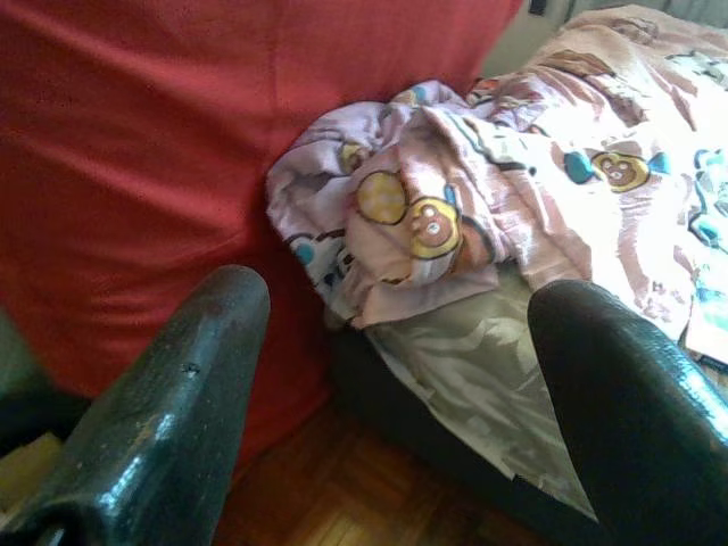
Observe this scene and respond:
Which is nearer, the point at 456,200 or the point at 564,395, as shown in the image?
the point at 564,395

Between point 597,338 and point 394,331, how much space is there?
0.580m

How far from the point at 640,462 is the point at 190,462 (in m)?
0.063

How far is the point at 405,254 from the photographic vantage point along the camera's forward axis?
552mm

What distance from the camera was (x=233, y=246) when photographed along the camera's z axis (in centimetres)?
60.6

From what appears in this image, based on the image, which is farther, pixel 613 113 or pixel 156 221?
pixel 613 113

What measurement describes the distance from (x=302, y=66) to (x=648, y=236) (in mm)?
490

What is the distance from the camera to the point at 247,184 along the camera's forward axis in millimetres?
583

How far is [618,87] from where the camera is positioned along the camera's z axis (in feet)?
3.162

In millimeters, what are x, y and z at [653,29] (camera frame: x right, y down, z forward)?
(785, -673, 1251)

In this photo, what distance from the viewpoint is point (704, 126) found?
34.19 inches

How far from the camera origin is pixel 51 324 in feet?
1.613

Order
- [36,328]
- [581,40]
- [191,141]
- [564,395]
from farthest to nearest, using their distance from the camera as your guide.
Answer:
1. [581,40]
2. [36,328]
3. [191,141]
4. [564,395]

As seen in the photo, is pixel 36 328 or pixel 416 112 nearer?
pixel 36 328

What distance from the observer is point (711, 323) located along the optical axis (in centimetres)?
53.4

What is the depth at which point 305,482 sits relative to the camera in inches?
32.22

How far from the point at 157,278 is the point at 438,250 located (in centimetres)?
32.2

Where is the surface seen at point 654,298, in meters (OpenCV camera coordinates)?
(0.345, 0.030, 0.549)

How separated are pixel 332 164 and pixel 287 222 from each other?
10.0cm

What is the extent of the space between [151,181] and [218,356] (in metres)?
0.422

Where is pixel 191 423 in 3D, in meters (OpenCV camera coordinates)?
(-0.024, 0.020, 0.061)

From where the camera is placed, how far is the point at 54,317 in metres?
0.483

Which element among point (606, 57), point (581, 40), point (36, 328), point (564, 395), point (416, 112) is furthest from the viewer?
point (581, 40)
